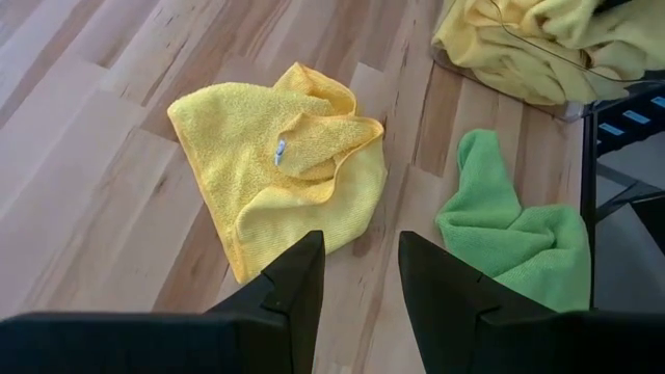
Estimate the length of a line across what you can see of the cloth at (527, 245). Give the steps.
Actual span: about 18.0 cm
Edges: (459, 180), (588, 303)
Apparent span = sqrt((588 - 459)^2 + (303 - 180)^2) = 178 px
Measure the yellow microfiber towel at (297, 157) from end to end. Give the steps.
Actual span: about 17.7 cm
Edges: (204, 196), (379, 124)
Apparent span = sqrt((379 - 204)^2 + (196 - 124)^2) = 189 px
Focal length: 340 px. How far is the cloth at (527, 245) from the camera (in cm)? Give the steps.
Depth = focal length * actual span / apparent span = 340 * 18.0 / 178 = 34.4 cm
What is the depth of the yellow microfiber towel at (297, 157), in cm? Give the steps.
Depth = focal length * actual span / apparent span = 340 * 17.7 / 189 = 31.8 cm
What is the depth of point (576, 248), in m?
0.321
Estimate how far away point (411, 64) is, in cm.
41.4
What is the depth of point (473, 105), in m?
0.417
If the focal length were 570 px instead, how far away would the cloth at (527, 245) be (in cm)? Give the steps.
Depth = focal length * actual span / apparent span = 570 * 18.0 / 178 = 57.6 cm
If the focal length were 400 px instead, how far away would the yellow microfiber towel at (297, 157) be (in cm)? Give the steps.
Depth = focal length * actual span / apparent span = 400 * 17.7 / 189 = 37.5 cm
